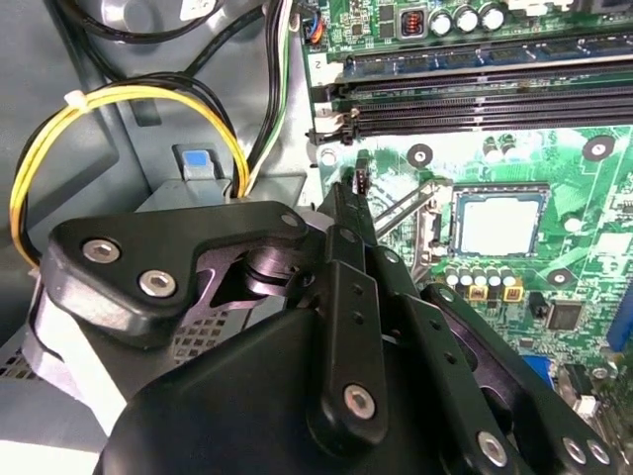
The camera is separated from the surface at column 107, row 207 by 8.2 in.
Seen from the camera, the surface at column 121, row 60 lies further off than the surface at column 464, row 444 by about 5.2 in.
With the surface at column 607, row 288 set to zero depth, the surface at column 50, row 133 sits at -3.3 in.
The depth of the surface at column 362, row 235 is 5.4 in.
